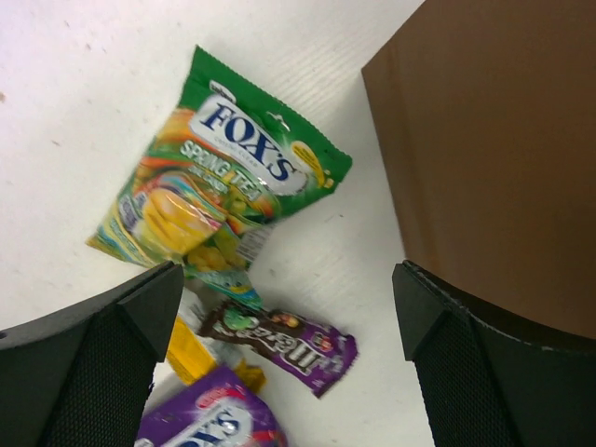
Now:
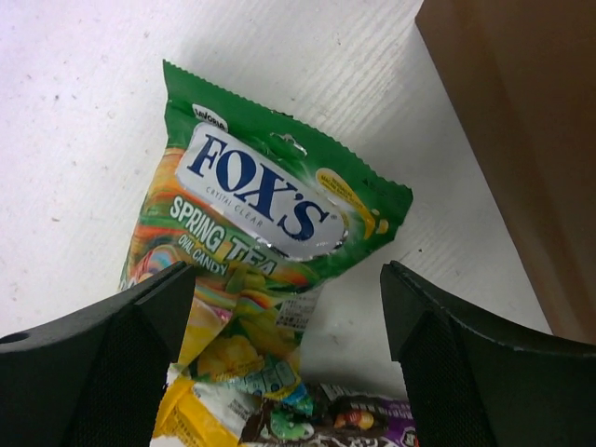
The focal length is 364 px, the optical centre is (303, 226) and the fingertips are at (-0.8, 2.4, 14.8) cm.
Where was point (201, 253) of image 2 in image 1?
[211, 177]
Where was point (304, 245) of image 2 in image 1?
[282, 184]
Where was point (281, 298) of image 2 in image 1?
[250, 226]
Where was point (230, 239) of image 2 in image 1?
[234, 170]
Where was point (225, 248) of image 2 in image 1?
[230, 175]
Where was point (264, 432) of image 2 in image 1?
[217, 326]
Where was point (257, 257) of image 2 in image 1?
[250, 185]
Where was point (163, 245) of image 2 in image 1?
[173, 171]
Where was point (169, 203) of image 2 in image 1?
[179, 144]
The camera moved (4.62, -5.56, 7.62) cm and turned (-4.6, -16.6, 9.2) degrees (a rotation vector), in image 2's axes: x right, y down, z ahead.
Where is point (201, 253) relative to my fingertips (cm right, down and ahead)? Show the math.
Same point in image 1: (211, 177)
Lens distortion: small
Without the rotation = (211, 177) rotated by (4.6, 16.6, -9.2) degrees = (309, 156)
Shift in x = 309 - 201 = 108 px
Pixels from centre = 309 - 303 = 6 px
Depth = (focal length · move right - pixels from centre · move ahead) / shift = (364 · 4.62 - 6 · 7.62) / 108 = (1681.68 - 45.72) / 108 = 1635.96 / 108 = 15.1 cm
Right of the camera = (x - centre x) · depth / focal length = (201 - 303) · 15.1 / 364 = -4.2 cm
Down from the camera = (y - centre y) · depth / focal length = (253 - 226) · 15.1 / 364 = 1.1 cm
Offset = (right, down, depth) - fingertips = (-4.2, 1.1, 15.1) - (-0.8, 2.4, 14.8) = (-3.4, -1.3, 0.3) cm
Between the fingers? maybe
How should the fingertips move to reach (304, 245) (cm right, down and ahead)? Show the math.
Same point in image 1: (282, 184)
Lens distortion: small
Without the rotation = (282, 184) rotated by (4.6, 16.6, -9.2) degrees = (380, 148)
Shift in y = 148 - 245 = -97 px
Pixels from centre = 148 - 226 = -78 px
Depth = (focal length · move down - pixels from centre · move ahead) / shift = (364 · (-5.56) - (-78) · 7.62) / (-97) = (-2023.84 - (-594.36)) / (-97) = -1429.48 / (-97) = 14.7 cm
Right of the camera = (x - centre x) · depth / focal length = (304 - 303) · 14.7 / 364 = 0.0 cm
Down from the camera = (y - centre y) · depth / focal length = (245 - 226) · 14.7 / 364 = 0.8 cm
Offset = (right, down, depth) - fingertips = (0.0, 0.8, 14.7) - (-0.8, 2.4, 14.8) = (0.8, -1.6, -0.1) cm
Between the fingers? maybe
